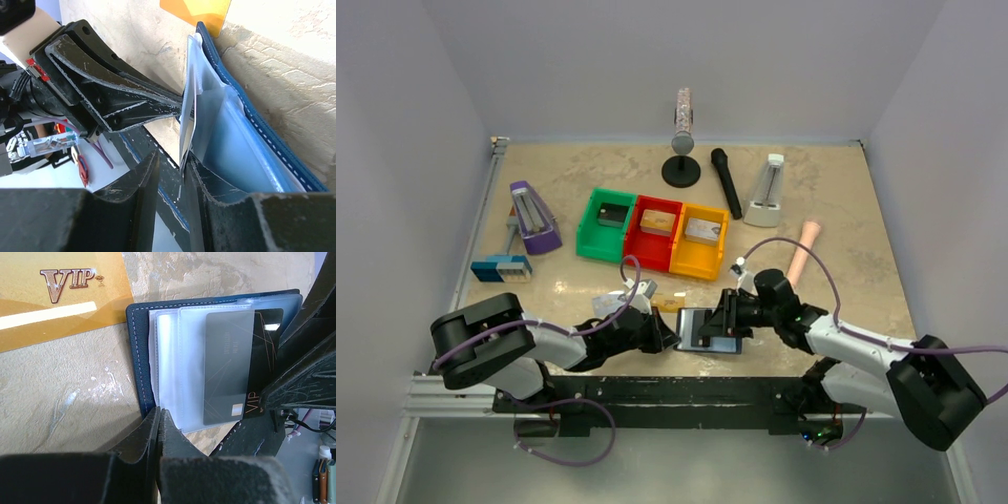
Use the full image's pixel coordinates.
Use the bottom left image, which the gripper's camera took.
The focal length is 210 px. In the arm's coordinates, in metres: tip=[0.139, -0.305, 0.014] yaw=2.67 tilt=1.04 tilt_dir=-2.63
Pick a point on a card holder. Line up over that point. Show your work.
Card holder: at (137, 356)
Where the gripper would land: (154, 412)
Gap right in the picture ≈ -0.020 m
Gap up in the picture ≈ 0.039 m
Picture right, in the arm's axes = (cos(yaw), sin(yaw)) = (cos(2.67), sin(2.67)) = (-0.891, 0.454)
Picture up, in the arm's axes = (-sin(yaw), cos(yaw)) = (-0.454, -0.891)
Move = gap right × picture right + gap up × picture up = -0.020 × (-0.891, 0.454) + 0.039 × (-0.454, -0.891) = (0.000, -0.044) m
Target = tip + move = (0.139, -0.305) + (0.000, -0.044) = (0.139, -0.349) m
Length of the move = √(0.000² + (-0.044)²) = 0.044 m
Lined up to begin with (within 0.02 m)? 0.044 ≥ 0.02, so no
